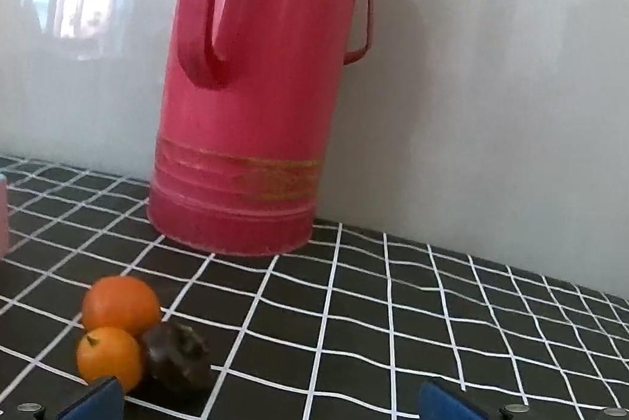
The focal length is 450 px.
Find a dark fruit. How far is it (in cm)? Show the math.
Position in the image: (177, 354)
Endpoints: (167, 322), (186, 395)
Span in the image = √((186 − 167)² + (395 − 322)²) = 75 px
Real span ≈ 3.5 cm
Distance from the camera = focal length × real span ÷ span in the image = 450 × 3.5 ÷ 75 = 21.0 cm
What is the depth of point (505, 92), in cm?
39.3
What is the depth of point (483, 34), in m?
0.37
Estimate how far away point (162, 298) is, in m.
0.28
